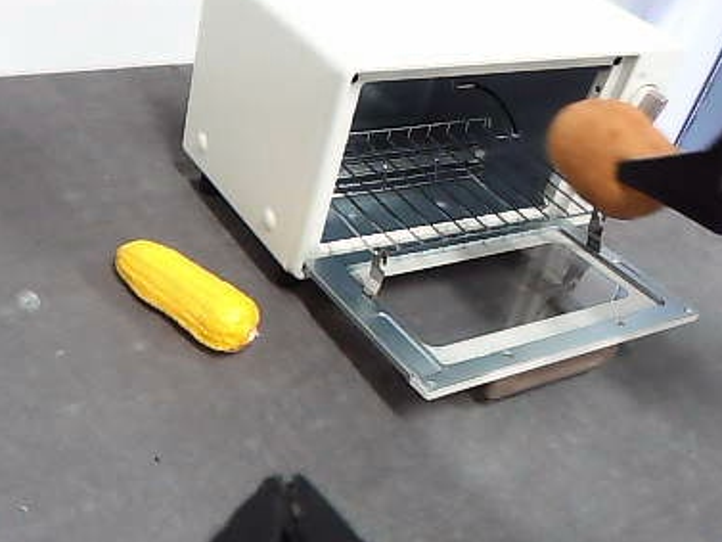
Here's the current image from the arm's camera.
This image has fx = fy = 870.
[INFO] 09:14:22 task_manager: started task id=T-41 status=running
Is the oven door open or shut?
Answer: Open.
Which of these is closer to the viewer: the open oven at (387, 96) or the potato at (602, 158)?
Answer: the potato
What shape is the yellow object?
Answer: It is long and rounded, like a cob of corn.
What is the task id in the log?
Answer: T-41
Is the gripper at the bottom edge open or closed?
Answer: It looks closed.
